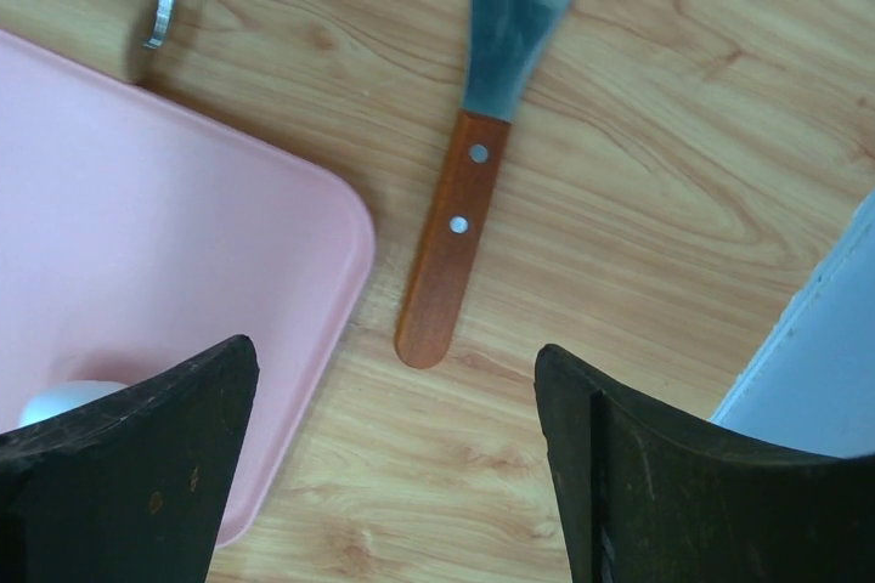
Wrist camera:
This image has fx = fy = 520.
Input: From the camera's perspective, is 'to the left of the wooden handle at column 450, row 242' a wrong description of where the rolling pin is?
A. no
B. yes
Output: A. no
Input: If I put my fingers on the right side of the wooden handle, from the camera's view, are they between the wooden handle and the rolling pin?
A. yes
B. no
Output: B. no
